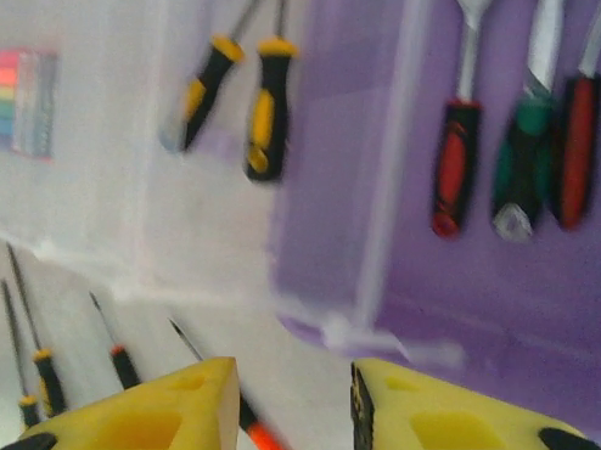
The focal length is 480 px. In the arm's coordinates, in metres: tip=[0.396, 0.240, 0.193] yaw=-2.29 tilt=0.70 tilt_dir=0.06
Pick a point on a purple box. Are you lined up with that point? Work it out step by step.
Purple box: pixel (563, 321)
Spot straight below the gripper: (465, 274)
Gap right in the image ≈ 0.043 m
Gap up in the image ≈ -0.019 m
Image right, in the arm's axes = (cos(yaw), sin(yaw)) = (cos(-2.29), sin(-2.29)) = (-0.659, -0.752)
Image up, in the arm's axes = (-sin(yaw), cos(yaw)) = (0.752, -0.659)
Move = gap right × image right + gap up × image up = 0.043 × (-0.659, -0.752) + (-0.019) × (0.752, -0.659) = (-0.043, -0.020) m
New position = tip + move = (0.396, 0.240) + (-0.043, -0.020) = (0.353, 0.220) m
Distance to move = √((-0.043)² + (-0.020)²) = 0.047 m
Lined up (within 0.02 m)? 0.047 ≥ 0.02, so no
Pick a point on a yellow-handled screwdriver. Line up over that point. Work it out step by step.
Yellow-handled screwdriver: pixel (52, 394)
Spot straight below the gripper: (465, 274)
Gap right in the image ≈ -0.349 m
Gap up in the image ≈ -0.128 m
Image right, in the arm's axes = (cos(yaw), sin(yaw)) = (cos(-2.29), sin(-2.29)) = (-0.659, -0.752)
Image up, in the arm's axes = (-sin(yaw), cos(yaw)) = (0.752, -0.659)
Move = gap right × image right + gap up × image up = -0.349 × (-0.659, -0.752) + (-0.128) × (0.752, -0.659) = (0.134, 0.347) m
New position = tip + move = (0.396, 0.240) + (0.134, 0.347) = (0.530, 0.587) m
Distance to move = √(0.134² + 0.347²) = 0.372 m
Lined up before the move (within 0.02 m)? 0.372 ≥ 0.02, so no
